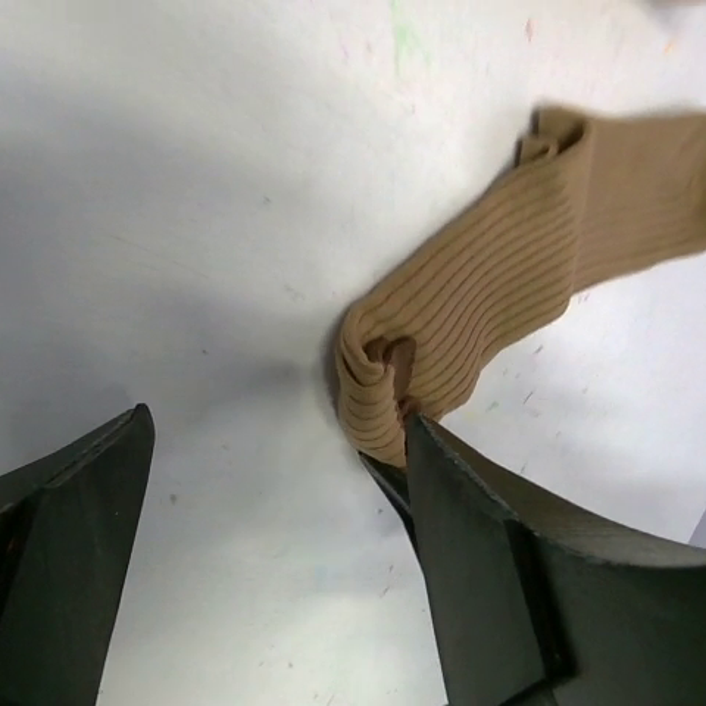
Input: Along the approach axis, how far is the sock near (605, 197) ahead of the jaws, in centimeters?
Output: Measured along the approach axis, the fingertips are short of the sock near (605, 197) by 13.9 centimeters.
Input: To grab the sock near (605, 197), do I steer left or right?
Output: With the gripper as reference, the sock near (605, 197) sits to the right.
